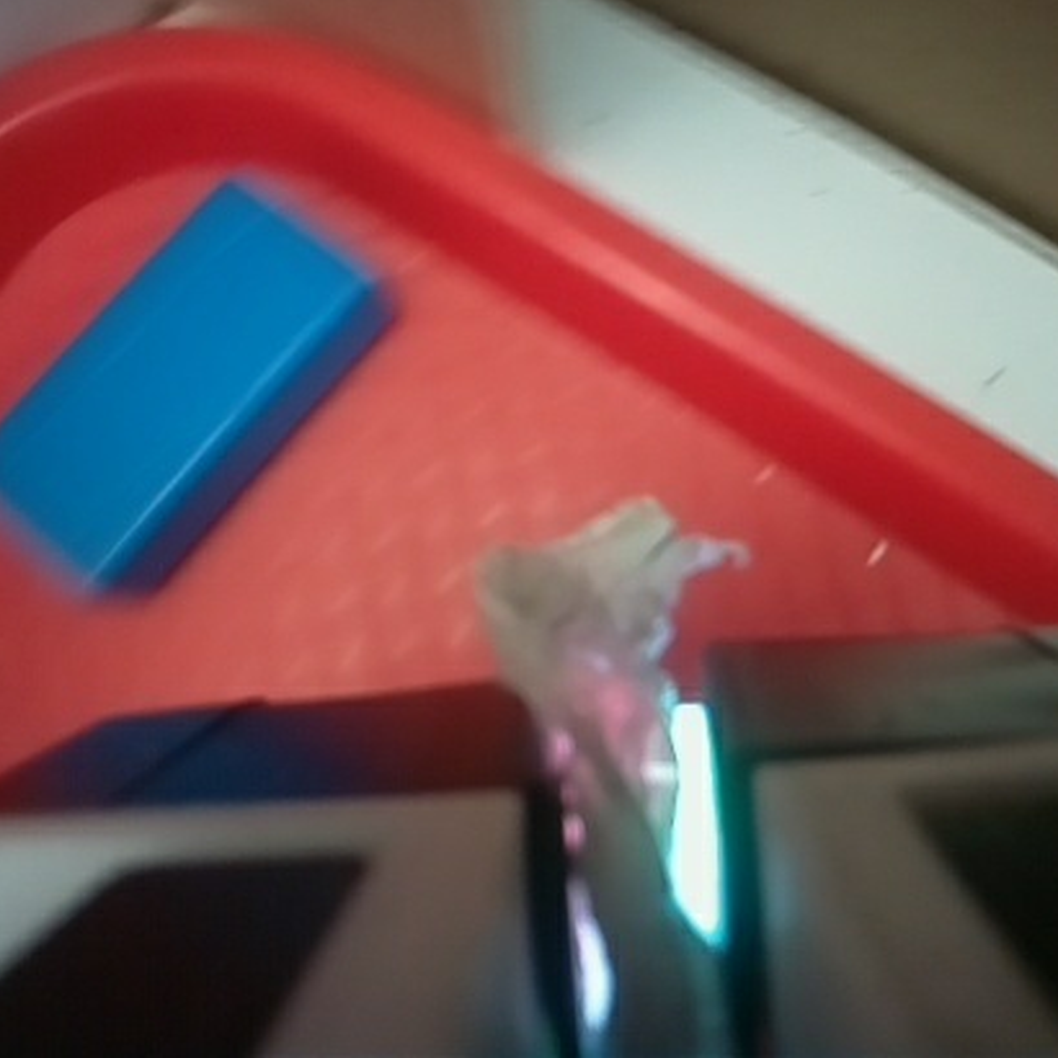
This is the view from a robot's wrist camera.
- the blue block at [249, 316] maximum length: 6 centimetres
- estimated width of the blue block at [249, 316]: 3 centimetres
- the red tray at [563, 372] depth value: 14 centimetres
